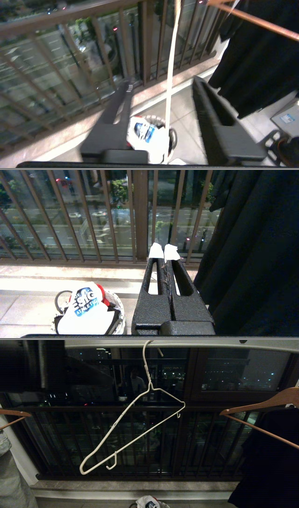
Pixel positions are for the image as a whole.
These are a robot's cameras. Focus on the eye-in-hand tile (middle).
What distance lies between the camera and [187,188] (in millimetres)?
795

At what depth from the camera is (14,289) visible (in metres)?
1.297

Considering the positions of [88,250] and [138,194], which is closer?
[138,194]

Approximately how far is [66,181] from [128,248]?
546mm

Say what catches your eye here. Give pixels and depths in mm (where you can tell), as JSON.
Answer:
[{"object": "red cloth", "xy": [102, 293]}, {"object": "basket", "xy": [118, 310]}, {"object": "garment", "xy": [86, 314], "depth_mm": 740}]

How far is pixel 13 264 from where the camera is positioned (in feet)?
3.868

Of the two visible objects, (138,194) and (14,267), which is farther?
(14,267)

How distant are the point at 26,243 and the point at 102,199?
0.733 m

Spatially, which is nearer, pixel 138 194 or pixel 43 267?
pixel 138 194

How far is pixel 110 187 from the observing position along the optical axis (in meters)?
0.816

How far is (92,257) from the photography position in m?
1.152

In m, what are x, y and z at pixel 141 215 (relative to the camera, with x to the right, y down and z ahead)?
(-0.052, -0.228, 0.885)

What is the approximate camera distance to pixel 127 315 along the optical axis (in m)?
1.180

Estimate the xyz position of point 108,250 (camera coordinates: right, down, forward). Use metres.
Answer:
(-0.311, -0.035, 1.128)

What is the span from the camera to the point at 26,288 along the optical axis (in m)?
1.290

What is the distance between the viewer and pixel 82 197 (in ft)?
2.828

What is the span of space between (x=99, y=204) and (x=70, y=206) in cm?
17.9

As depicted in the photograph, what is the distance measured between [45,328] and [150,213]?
3.594 ft
